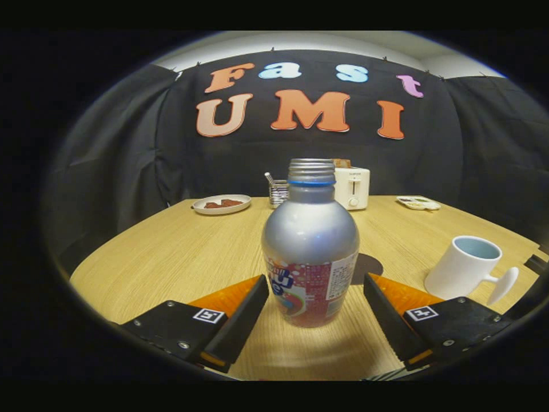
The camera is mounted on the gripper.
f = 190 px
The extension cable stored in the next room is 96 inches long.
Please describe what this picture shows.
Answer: A gripper with orange and black fingers is positioned around a silver bottle on a light wooden table, with a mug, a toaster, a plate and other items nearby and colourful letters on a black curtain behind.
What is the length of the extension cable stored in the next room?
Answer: 96 inches.
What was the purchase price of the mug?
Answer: The photo cannot show this.
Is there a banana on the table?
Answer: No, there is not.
From where this photo was taken, how far away is the white toaster near (353, 187)? Roughly is fine.
Answer: 51 centimetres.
